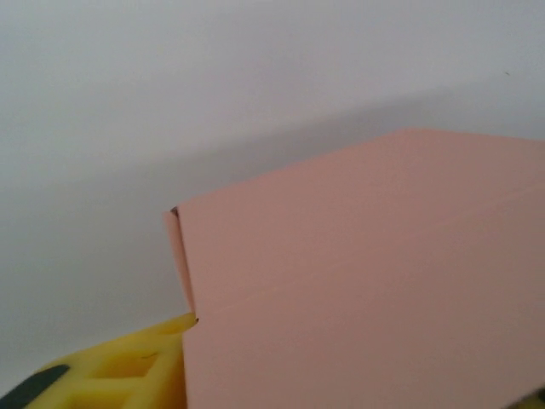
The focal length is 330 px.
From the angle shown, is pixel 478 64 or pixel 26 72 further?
pixel 478 64

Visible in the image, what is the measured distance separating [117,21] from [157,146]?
92 millimetres

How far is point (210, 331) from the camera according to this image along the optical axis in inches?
2.79

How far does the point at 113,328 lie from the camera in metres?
0.170

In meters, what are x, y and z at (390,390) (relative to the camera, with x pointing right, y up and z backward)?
(0.019, -0.030, -0.053)

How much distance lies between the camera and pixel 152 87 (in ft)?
0.678

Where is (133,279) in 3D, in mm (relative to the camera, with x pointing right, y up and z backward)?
(-73, -40, -177)

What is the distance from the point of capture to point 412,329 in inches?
2.38

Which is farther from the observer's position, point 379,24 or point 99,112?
point 379,24

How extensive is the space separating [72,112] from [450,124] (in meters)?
0.247

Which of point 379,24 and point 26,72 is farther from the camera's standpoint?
point 379,24

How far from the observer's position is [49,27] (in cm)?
20.7

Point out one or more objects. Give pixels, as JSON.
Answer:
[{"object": "box", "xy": [367, 290]}]

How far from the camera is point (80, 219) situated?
181 millimetres

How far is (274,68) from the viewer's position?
0.732ft

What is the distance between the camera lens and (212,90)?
212 millimetres

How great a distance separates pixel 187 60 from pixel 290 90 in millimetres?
70

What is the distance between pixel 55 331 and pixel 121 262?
4.5cm
